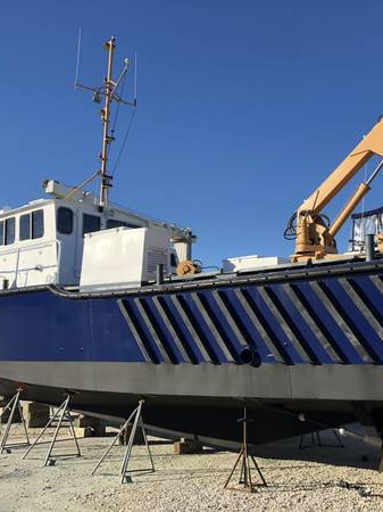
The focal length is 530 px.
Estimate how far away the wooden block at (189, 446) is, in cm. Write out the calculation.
Opposite edges: (173, 447), (202, 445)
Actual span ≈ 39.0 cm
Span in the image = √((202 - 173)² + (447 - 445)²) = 29 px
Depth = focal length × actual span / span in the image = 530 × 39.0 / 29 = 712.8 cm
